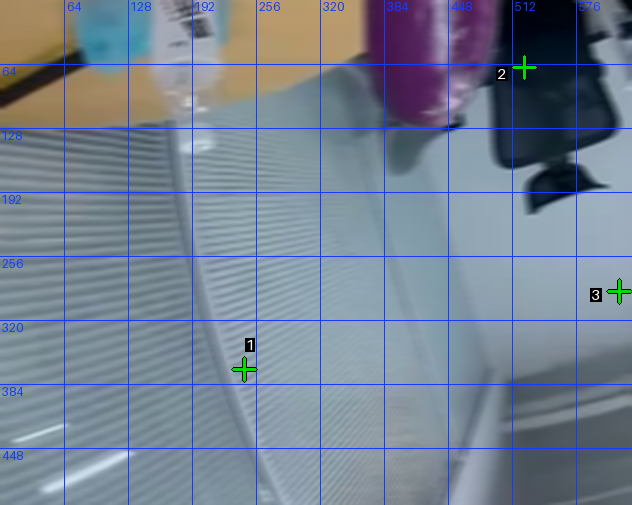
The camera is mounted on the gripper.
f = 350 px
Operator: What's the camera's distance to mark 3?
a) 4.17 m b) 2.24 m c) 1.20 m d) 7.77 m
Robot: b)
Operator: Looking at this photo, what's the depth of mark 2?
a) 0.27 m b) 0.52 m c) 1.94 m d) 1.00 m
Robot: d)
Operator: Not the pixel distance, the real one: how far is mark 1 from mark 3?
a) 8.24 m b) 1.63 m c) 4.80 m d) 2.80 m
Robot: d)
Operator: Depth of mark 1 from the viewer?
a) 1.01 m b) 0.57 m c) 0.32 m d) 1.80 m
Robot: a)
